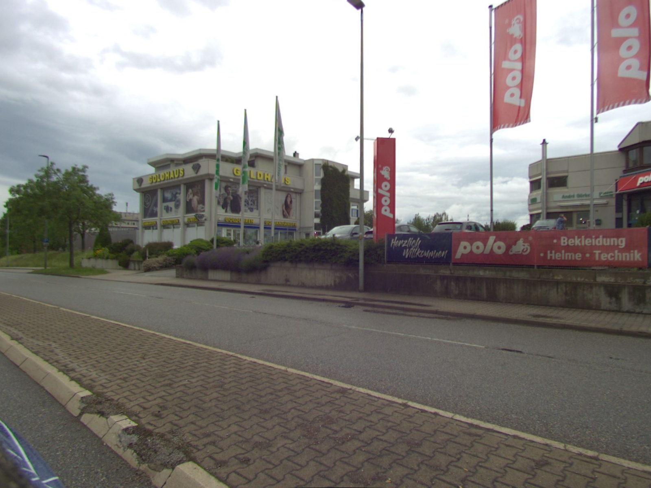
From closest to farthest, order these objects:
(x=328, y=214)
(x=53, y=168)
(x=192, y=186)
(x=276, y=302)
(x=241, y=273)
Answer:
1. (x=276, y=302)
2. (x=241, y=273)
3. (x=53, y=168)
4. (x=192, y=186)
5. (x=328, y=214)

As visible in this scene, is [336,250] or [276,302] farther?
[336,250]

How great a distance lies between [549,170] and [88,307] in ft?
109

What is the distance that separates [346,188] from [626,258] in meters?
44.0

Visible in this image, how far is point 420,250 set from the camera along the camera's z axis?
13.5 meters

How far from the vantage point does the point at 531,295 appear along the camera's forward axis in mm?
11022

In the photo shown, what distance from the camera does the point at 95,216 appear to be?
34769 millimetres

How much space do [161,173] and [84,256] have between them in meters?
17.3

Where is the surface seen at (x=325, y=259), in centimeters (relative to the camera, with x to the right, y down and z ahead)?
(0, 59, 1618)

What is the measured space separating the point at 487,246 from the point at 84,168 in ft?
114

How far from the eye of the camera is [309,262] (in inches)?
661

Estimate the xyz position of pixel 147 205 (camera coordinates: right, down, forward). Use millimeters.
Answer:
(-22082, -4620, 51240)

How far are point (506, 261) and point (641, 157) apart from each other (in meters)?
23.4

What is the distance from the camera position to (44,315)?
8667 millimetres

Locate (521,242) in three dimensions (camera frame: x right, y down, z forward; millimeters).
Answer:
(5578, -46, 11386)

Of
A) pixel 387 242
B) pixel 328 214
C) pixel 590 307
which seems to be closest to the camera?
pixel 590 307

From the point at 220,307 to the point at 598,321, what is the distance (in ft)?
30.3

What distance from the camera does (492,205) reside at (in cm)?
1276

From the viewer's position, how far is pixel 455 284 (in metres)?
12.5

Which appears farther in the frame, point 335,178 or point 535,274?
point 335,178

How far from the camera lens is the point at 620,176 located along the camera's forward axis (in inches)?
1146

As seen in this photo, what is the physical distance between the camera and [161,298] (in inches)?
546

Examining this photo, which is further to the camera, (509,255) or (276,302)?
(276,302)
